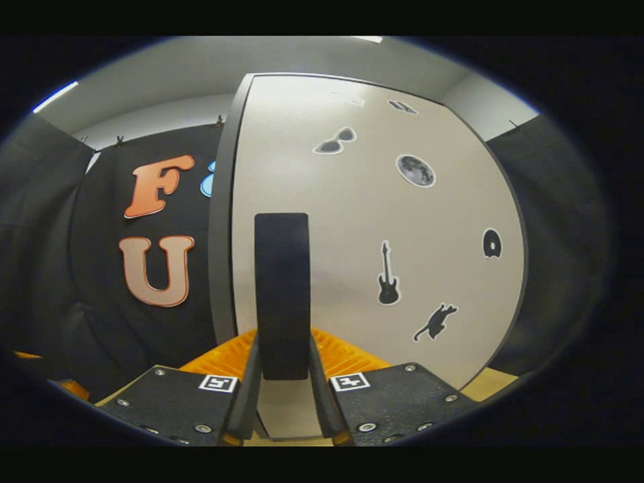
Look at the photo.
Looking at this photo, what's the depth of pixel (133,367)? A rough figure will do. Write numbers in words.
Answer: Forty-three centimetres
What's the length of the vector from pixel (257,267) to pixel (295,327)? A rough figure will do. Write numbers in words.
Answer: Five centimetres
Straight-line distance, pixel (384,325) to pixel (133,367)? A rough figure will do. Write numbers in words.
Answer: Ninety-four centimetres
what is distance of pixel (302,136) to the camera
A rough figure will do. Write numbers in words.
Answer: Nineteen centimetres
